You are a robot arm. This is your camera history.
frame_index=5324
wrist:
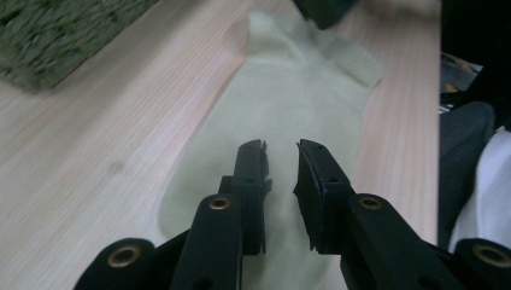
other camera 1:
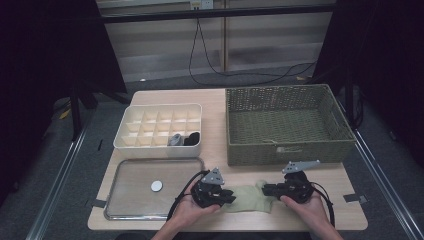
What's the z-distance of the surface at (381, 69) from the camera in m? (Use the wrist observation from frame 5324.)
Approximately 0.180 m.
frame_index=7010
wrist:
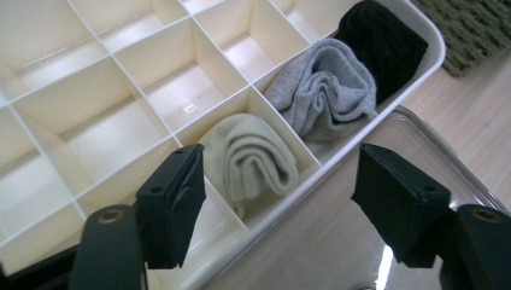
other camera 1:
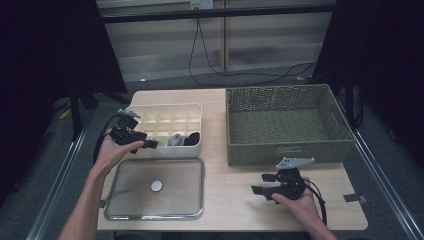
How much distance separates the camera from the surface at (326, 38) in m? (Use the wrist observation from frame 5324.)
Approximately 0.185 m.
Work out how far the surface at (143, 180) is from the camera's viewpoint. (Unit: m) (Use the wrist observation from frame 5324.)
Approximately 0.114 m.
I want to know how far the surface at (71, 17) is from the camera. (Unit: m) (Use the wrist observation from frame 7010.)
Approximately 0.181 m.
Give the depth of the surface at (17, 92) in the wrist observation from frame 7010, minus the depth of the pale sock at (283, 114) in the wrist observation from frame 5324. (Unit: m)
0.024 m.
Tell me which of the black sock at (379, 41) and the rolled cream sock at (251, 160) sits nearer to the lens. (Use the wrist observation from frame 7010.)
The rolled cream sock.
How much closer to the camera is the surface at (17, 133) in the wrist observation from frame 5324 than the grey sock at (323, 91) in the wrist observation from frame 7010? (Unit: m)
0.046 m.
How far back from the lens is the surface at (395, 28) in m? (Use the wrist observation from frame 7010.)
Approximately 0.169 m.
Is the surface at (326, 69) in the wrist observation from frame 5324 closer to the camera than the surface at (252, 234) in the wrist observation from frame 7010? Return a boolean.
False
